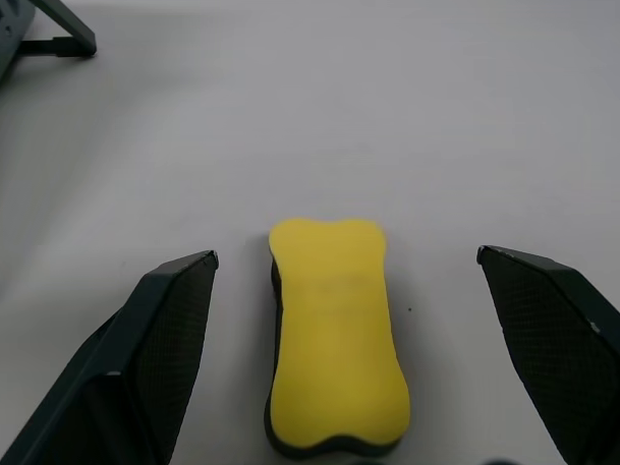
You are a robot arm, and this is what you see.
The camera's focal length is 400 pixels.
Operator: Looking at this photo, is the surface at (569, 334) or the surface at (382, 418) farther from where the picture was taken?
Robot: The surface at (382, 418) is further away.
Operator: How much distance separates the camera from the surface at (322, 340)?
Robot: 110 millimetres or so.
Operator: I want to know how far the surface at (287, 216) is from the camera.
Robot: Roughly 153 millimetres.
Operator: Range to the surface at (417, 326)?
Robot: Looks like 128 millimetres.
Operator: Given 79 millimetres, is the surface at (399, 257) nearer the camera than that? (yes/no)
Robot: no
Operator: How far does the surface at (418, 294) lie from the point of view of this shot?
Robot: I'd estimate 134 millimetres.
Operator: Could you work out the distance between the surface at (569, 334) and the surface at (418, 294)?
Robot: Around 65 millimetres.
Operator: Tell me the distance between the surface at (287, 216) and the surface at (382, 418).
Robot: It's about 80 millimetres.
